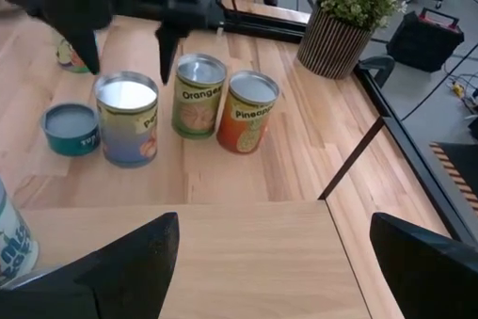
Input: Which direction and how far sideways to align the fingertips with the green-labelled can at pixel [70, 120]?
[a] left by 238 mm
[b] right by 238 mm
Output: [a] left by 238 mm
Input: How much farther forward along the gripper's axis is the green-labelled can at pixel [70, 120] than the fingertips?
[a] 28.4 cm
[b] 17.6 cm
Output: [a] 28.4 cm
